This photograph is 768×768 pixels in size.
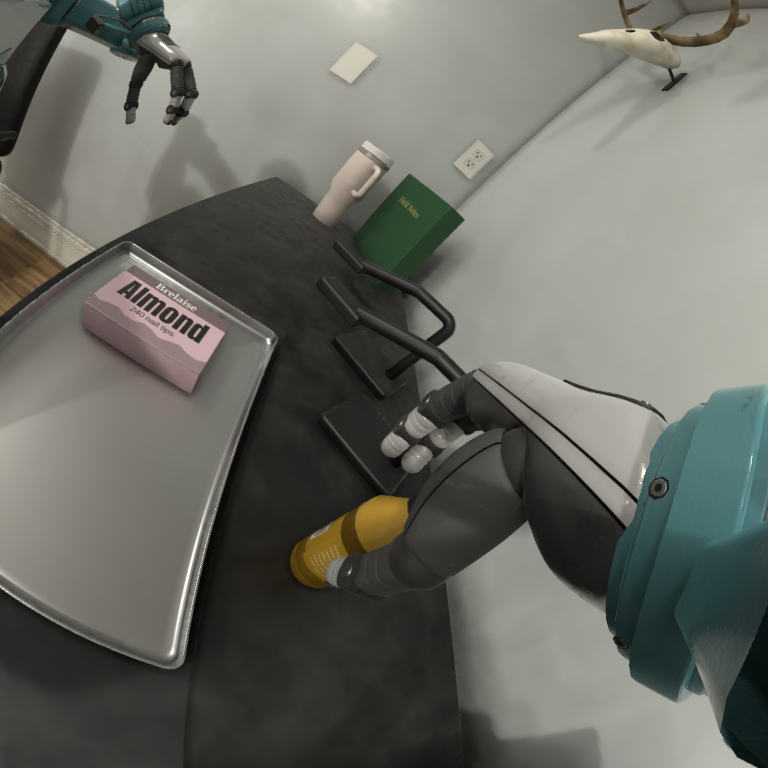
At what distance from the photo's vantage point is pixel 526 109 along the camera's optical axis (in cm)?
66.6

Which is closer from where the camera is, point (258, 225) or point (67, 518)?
point (67, 518)

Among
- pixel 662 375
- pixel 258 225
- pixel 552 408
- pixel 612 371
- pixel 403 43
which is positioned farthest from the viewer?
pixel 403 43

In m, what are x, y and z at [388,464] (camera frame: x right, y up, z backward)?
(0.004, -0.080, -0.318)

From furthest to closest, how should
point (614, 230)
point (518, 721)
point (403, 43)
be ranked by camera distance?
point (403, 43)
point (614, 230)
point (518, 721)

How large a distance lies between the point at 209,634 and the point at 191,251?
0.387 meters

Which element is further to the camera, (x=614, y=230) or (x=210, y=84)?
(x=210, y=84)

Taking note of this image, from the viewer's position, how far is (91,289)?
0.194 metres

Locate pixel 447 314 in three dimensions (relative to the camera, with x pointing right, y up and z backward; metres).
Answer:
(0.075, 0.082, -0.376)

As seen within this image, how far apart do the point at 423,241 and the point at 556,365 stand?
417 mm

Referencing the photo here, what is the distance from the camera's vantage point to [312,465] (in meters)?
0.271

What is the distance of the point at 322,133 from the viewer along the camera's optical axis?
2.397 feet

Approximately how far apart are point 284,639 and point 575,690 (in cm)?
22.6

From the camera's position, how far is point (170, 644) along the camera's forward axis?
0.107m

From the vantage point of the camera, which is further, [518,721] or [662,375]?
[662,375]

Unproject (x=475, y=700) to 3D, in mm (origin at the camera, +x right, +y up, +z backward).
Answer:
(85, -295, -195)

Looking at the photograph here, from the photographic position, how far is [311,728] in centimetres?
11.7

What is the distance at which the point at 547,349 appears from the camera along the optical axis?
0.370 m

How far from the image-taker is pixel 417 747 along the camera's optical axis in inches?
5.27

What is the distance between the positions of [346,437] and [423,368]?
314 millimetres

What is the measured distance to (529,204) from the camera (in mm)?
565

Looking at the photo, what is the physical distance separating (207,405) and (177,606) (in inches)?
5.83

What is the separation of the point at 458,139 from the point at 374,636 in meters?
1.074
